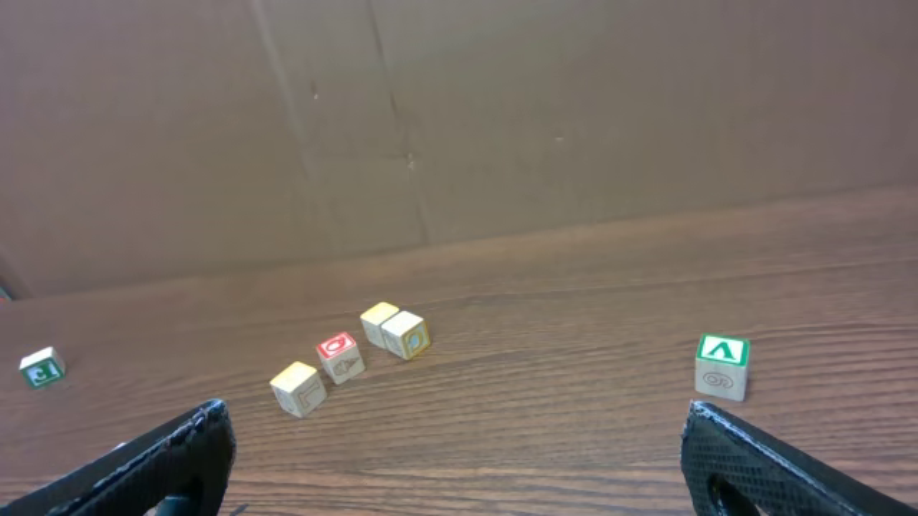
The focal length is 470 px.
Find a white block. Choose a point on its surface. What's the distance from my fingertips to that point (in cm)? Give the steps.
Where the fingertips would meet: pixel (454, 426), depth: about 9.5 cm
White block: pixel (383, 310), depth: about 45.9 cm
Ahead = object depth - fingertip depth = 45.9 - 9.5 = 36.4 cm
Right of the fingertips: about -7.0 cm
Down from the fingertips: about 1.9 cm
Straight-line distance = sqrt(ahead^2 + right^2 + down^2) = sqrt(36.4^2 + (-7.0)^2 + 1.9^2) = 37.1 cm
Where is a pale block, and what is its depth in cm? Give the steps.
Pixel: (339, 353)
Edge pixels: (331, 338), (350, 377)
Apparent span = sqrt((350 - 331)^2 + (377 - 338)^2) = 43 px
Physical span: about 3.9 cm
Depth = focal length * physical span / apparent span = 470 * 3.9 / 43 = 42.6 cm
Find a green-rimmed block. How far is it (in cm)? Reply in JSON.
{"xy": [43, 367], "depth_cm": 52.2}
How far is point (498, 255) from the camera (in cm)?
58.7
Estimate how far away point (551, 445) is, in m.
0.311
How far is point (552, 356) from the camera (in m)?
0.391
